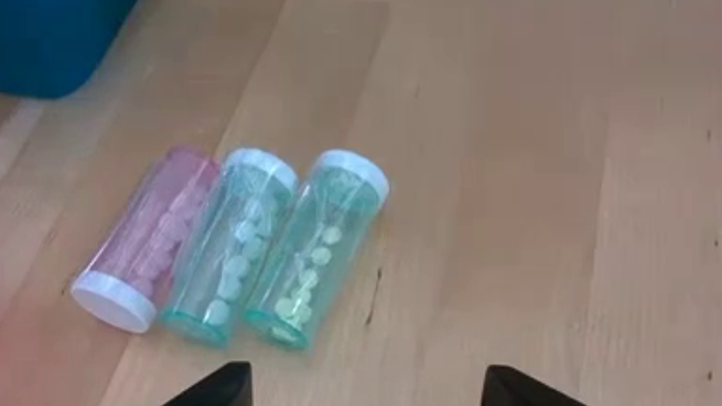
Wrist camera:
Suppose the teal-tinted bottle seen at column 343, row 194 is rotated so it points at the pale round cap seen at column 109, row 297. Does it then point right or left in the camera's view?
left
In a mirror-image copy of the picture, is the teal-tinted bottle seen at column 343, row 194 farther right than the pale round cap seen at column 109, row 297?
no
